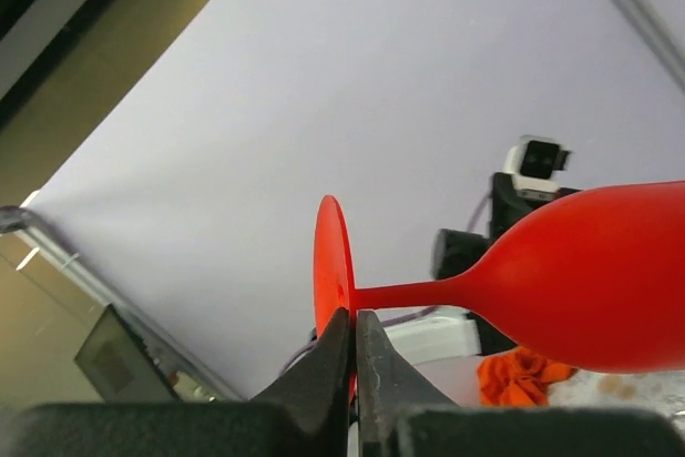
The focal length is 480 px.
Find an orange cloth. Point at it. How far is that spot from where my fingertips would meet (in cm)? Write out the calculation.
Where the fingertips would meet: at (356, 312), depth ≈ 14.9 cm
Orange cloth: at (519, 374), depth ≈ 89.8 cm
Forward = object depth − fingertip depth = 89.8 − 14.9 = 74.9 cm
Right of the fingertips ≈ 30.1 cm
Down from the fingertips ≈ 21.0 cm
Total distance = √(forward² + right² + down²) = √(74.9² + 30.1² + 21.0²) = 83.4 cm
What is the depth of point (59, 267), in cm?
86.1
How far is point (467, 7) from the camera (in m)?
0.828
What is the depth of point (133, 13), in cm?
222.6
